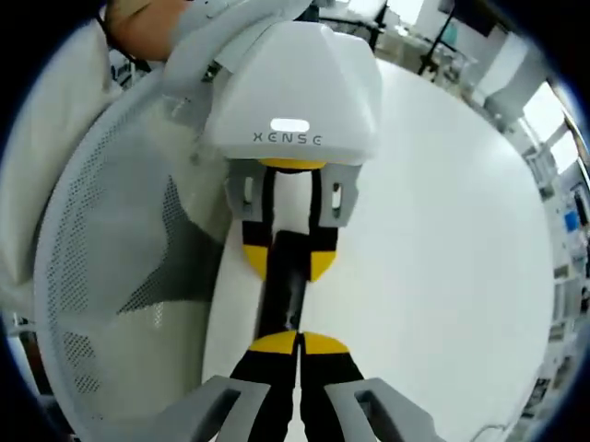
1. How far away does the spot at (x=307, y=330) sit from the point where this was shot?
roughly 7 inches
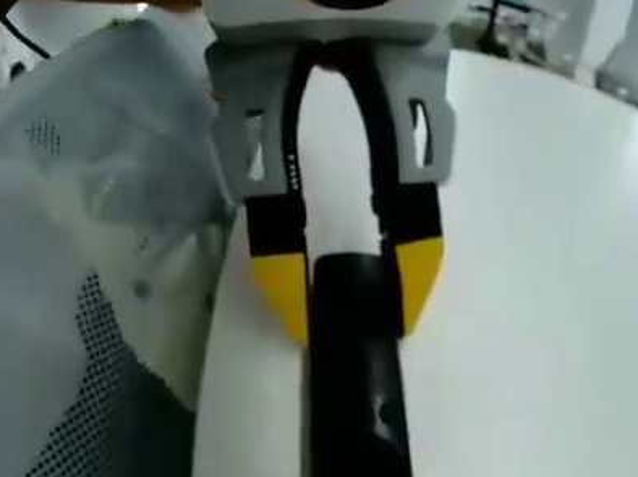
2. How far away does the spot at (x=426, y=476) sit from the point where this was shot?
roughly 4 inches
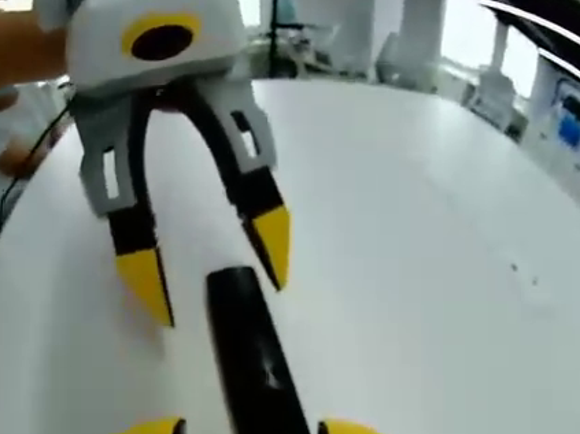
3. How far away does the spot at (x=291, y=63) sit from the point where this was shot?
roughly 79 inches
